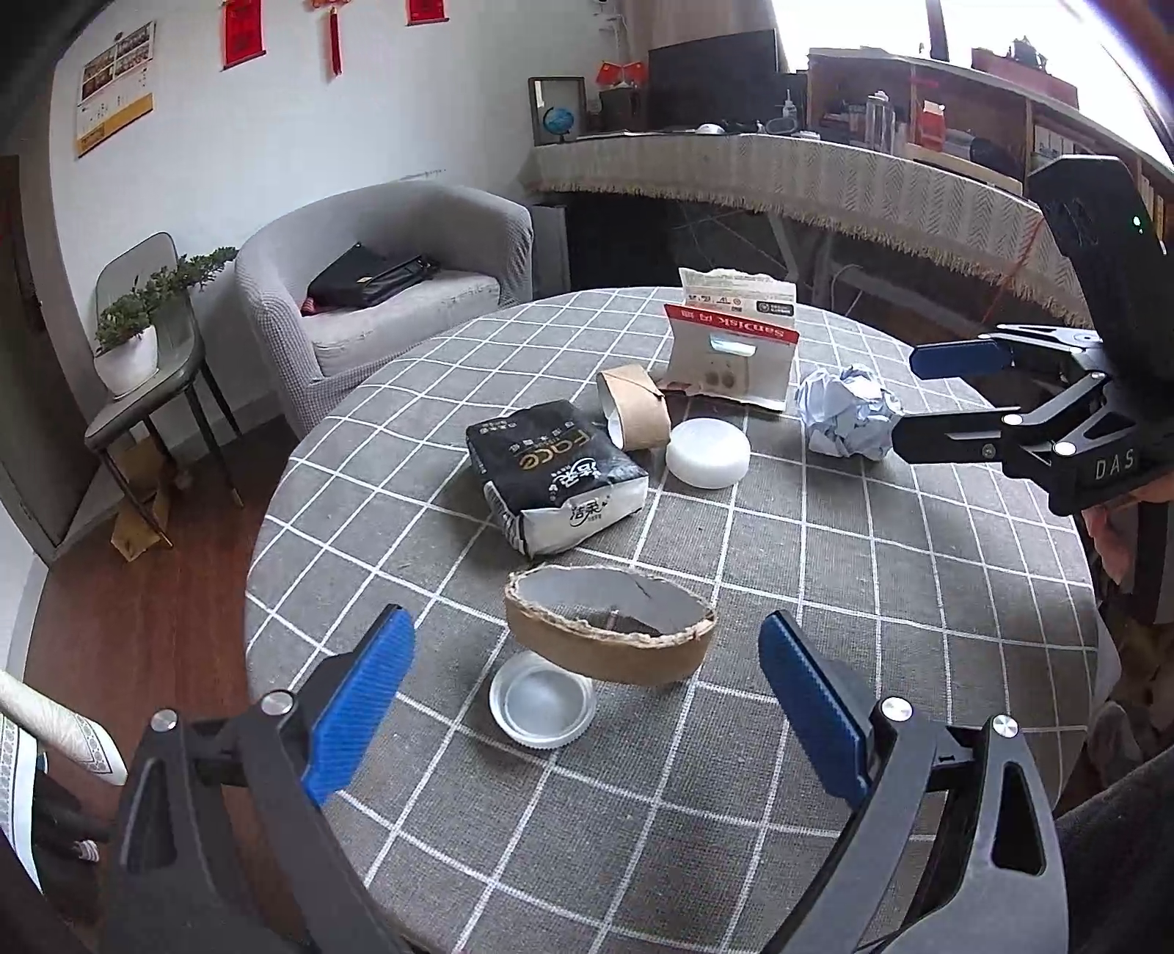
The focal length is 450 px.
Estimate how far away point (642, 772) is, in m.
0.108
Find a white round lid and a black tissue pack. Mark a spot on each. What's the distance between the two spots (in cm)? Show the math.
White round lid: pixel (707, 450), depth ≈ 19.4 cm
Black tissue pack: pixel (554, 472), depth ≈ 17.0 cm
Offset across the image ≈ 6.7 cm
Depth offset = 19.4 − 17.0 = 2.4 cm
Straight-line distance = √(offset across the image² + depth offset²) = √(6.7² + 2.4²) = 7.1 cm
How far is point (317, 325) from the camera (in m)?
0.898
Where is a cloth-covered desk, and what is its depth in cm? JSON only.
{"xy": [807, 175], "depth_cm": 64.9}
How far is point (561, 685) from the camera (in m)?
0.131
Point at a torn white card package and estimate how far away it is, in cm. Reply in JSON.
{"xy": [729, 352], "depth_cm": 24.9}
